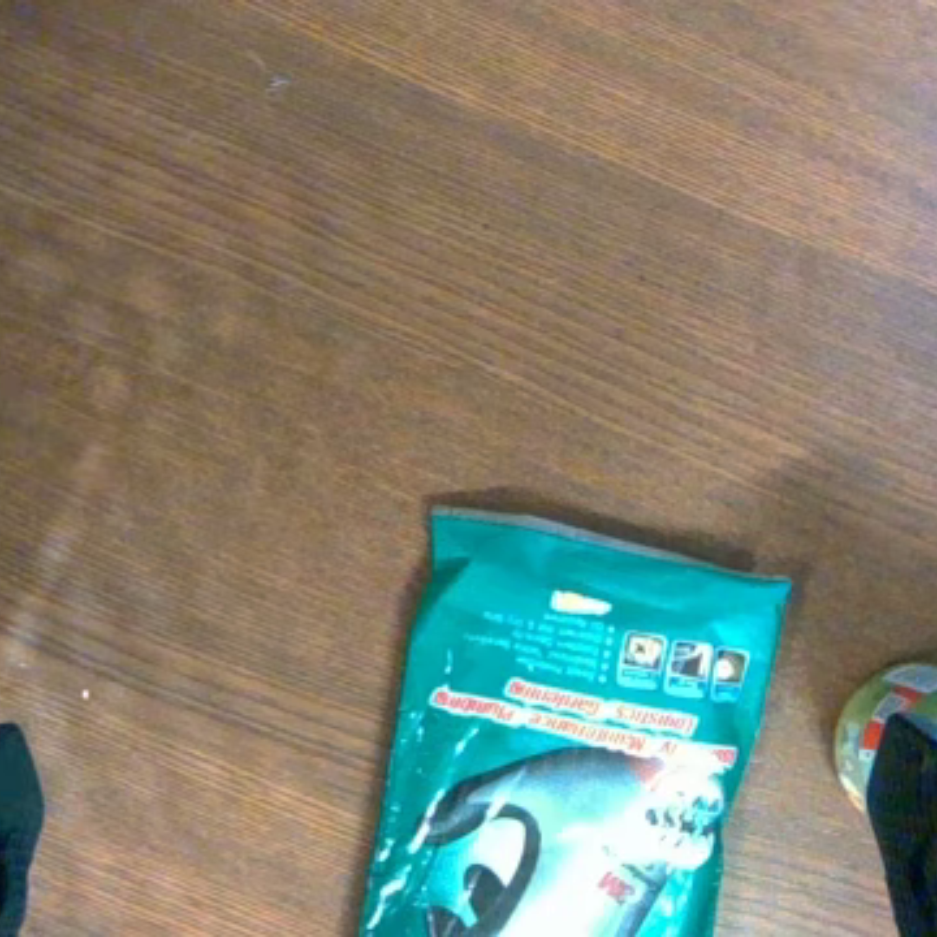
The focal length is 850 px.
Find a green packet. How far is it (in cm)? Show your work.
Pixel: (594, 641)
Endpoints: (399, 718), (739, 780)
Span in pixels = sqrt((739 - 399)^2 + (780 - 718)^2) = 346 px
Physical span ≈ 12.9 cm
Distance = focal length * physical span / span in pixels = 850 * 12.9 / 346 = 31.7 cm
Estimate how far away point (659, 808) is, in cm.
30.8
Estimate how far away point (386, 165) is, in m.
0.349
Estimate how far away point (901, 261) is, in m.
0.356
